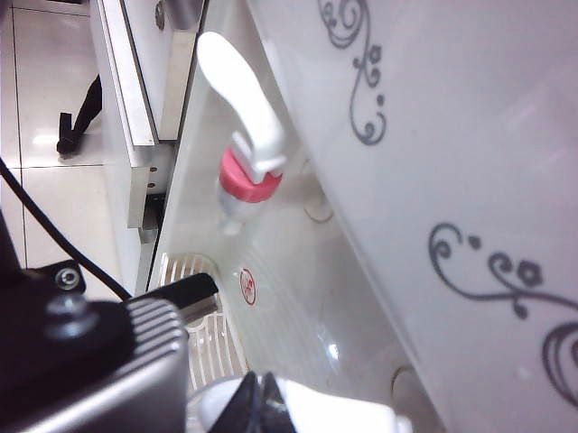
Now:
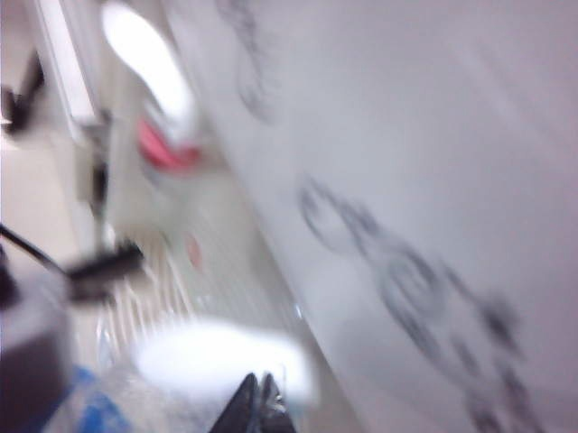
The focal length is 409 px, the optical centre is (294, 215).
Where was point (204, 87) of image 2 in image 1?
[304, 115]
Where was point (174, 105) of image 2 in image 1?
[263, 135]
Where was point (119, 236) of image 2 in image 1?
[170, 263]
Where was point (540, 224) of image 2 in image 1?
out of view
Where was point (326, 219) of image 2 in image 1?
[462, 263]
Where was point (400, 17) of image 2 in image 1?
out of view
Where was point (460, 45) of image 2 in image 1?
out of view
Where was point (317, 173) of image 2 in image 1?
[454, 211]
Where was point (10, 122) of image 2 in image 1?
[65, 145]
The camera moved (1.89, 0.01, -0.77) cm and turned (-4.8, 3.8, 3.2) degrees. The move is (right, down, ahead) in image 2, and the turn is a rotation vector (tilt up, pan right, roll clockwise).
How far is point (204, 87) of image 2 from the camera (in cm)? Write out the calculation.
In image 1: (304, 115)
Lens distortion: small
With the camera's turn undone = (304, 115) rotated by (4.8, -3.8, -3.2) degrees = (270, 78)
Disparity in x = 270 − 204 = 66 px
Pixels from centre = 270 − 294 = -24 px
Depth = (focal length × move right − pixels from centre × move ahead) / disparity = (409 × 1.89 − (-24) × (-0.77)) / 66 = (773.01 − 18.48) / 66 = 754.53 / 66 = 11.4 cm
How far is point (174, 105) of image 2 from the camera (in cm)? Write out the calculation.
In image 1: (263, 135)
Lens distortion: small
With the camera's turn undone = (263, 135) rotated by (4.8, -3.8, -3.2) degrees = (229, 101)
Disparity in x = 229 − 174 = 55 px
Pixels from centre = 229 − 294 = -65 px
Depth = (focal length × move right − pixels from centre × move ahead) / disparity = (409 × 1.89 − (-65) × (-0.77)) / 55 = (773.01 − 50.05) / 55 = 722.96 / 55 = 13.1 cm
